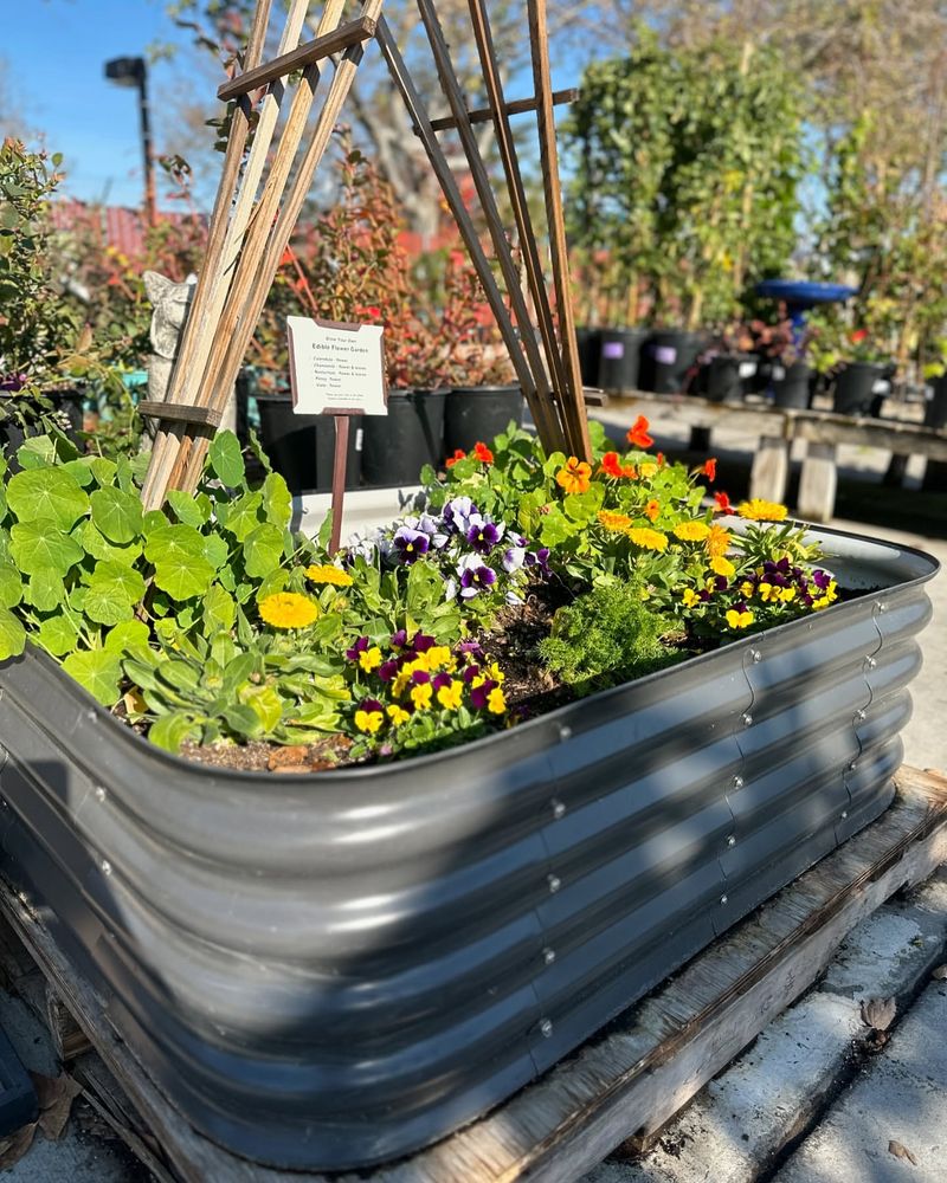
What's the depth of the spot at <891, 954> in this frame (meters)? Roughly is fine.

2.27 m

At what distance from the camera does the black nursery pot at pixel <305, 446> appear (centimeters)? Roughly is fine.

335 cm

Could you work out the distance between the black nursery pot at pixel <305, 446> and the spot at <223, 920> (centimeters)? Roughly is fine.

186 cm

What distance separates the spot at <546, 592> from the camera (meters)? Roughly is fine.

2.45 m

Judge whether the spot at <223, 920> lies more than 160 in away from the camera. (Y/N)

N

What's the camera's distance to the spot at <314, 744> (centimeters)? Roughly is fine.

196 cm

